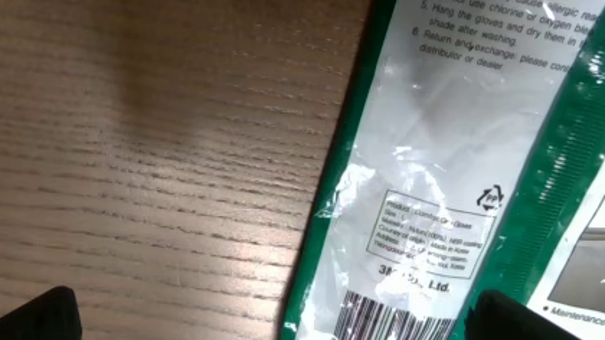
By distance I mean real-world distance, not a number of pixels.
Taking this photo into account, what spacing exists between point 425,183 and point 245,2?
2.83 inches

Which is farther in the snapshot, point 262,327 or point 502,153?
point 262,327

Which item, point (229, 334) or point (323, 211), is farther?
point (229, 334)

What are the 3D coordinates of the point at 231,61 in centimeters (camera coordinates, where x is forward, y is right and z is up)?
(12.9, -2.0, 3.0)

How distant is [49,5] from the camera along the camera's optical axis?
0.12 m

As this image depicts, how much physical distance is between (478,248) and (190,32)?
0.345 ft

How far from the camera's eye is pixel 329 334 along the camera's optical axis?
157 mm

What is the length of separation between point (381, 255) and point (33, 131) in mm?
111

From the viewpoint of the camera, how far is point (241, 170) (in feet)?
0.46

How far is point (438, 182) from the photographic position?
0.451 ft

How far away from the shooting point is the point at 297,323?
156 mm

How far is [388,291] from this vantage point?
150mm

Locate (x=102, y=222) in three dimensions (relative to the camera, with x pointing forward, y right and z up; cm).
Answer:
(14.5, -6.3, -1.7)

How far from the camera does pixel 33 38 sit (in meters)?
0.12

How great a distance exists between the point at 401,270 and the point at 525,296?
4.0 cm

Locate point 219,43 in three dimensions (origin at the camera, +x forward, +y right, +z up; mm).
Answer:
(127, -23, 35)

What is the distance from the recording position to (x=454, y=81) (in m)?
0.13

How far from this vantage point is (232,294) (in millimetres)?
158

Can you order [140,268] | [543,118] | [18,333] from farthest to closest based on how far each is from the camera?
[140,268]
[543,118]
[18,333]

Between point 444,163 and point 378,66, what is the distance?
0.03 metres

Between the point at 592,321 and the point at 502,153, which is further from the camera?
the point at 592,321

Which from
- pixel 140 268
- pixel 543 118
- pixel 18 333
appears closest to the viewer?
pixel 18 333

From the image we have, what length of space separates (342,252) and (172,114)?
2.62 inches
